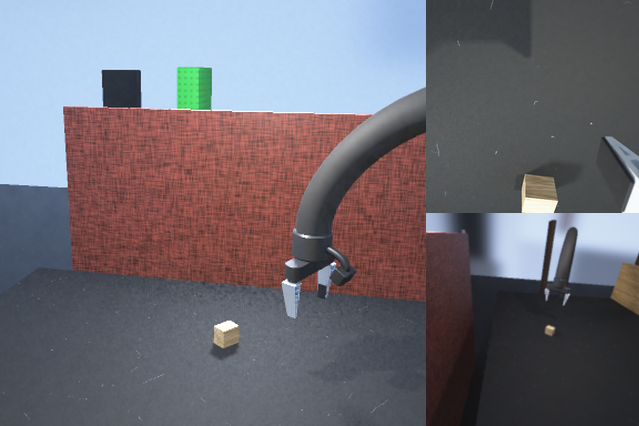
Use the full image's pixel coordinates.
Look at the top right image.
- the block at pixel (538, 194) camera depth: 9 in.
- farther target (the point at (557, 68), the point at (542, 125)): The point at (542, 125).
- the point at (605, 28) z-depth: 7 in.
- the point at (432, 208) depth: 11 in.
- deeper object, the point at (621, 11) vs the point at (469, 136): The point at (469, 136).
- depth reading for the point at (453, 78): 7 in.
